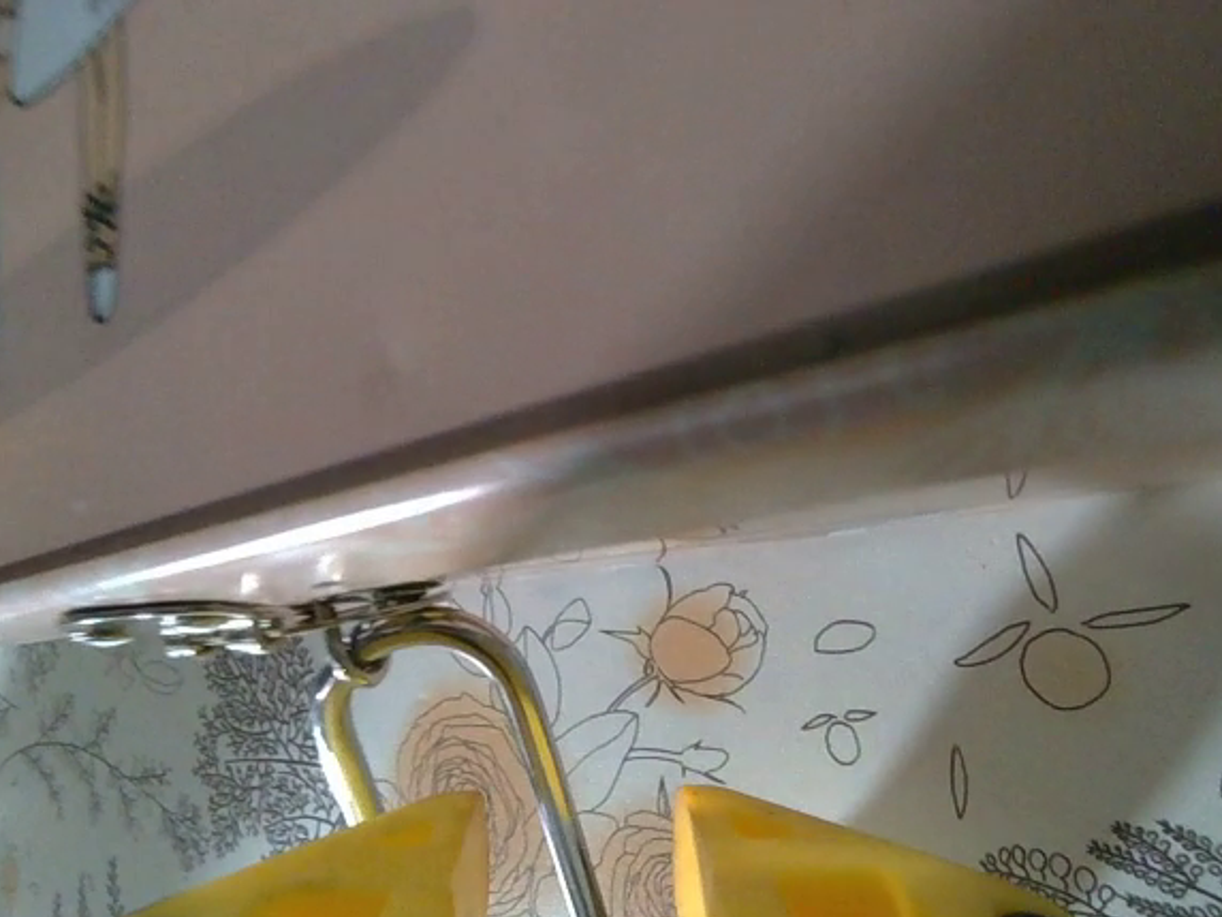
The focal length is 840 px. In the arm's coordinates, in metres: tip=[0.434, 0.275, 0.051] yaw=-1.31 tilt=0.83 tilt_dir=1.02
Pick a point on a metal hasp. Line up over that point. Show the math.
Metal hasp: at (199, 629)
Going straight down, the gripper lands at: (720, 779)
Gap right in the picture ~ -0.006 m
Gap up in the picture ~ 0.023 m
Picture right, in the arm's axes = (cos(yaw), sin(yaw)) = (cos(-1.31), sin(-1.31)) = (0.258, -0.966)
Picture up, in the arm's axes = (-sin(yaw), cos(yaw)) = (0.966, 0.258)
Move = gap right * picture right + gap up * picture up = -0.006 * (0.258, -0.966) + 0.023 * (0.966, 0.258) = (0.021, 0.012) m
Target = tip + move = (0.434, 0.275) + (0.021, 0.012) = (0.455, 0.287) m
Length of the move = sqrt(0.021**2 + 0.012**2) = 0.024 m
Lined up before moving (within 0.02 m)? 0.024 >= 0.02, so no
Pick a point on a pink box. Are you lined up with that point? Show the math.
Pink box: at (522, 214)
Going straight down, the gripper lands at: (720, 779)
Gap right in the picture ~ 0.037 m (measured in the arm's xy plane; from this camera angle, the point appears left of the landing spot)
Gap up in the picture ~ 0.040 m
Picture right, in the arm's axes = (cos(yaw), sin(yaw)) = (cos(-1.31), sin(-1.31)) = (0.258, -0.966)
Picture up, in the arm's axes = (-sin(yaw), cos(yaw)) = (0.966, 0.258)
Move = gap right * picture right + gap up * picture up = 0.037 * (0.258, -0.966) + 0.040 * (0.966, 0.258) = (0.048, -0.025) m
Target = tip + move = (0.434, 0.275) + (0.048, -0.025) = (0.482, 0.250) m
Length of the move = sqrt(0.048**2 + (-0.025)**2) = 0.054 m
Lined up (within 0.02 m)? 0.054 >= 0.02, so no
